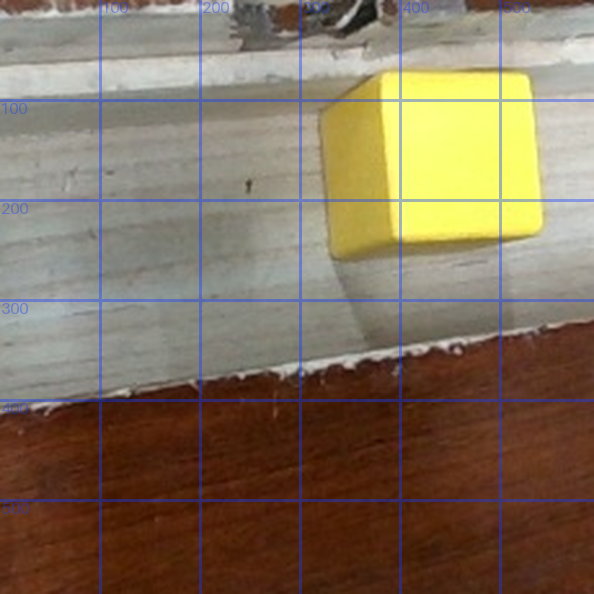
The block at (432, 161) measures 6.5 cm across.
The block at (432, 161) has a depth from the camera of 28.5 cm.
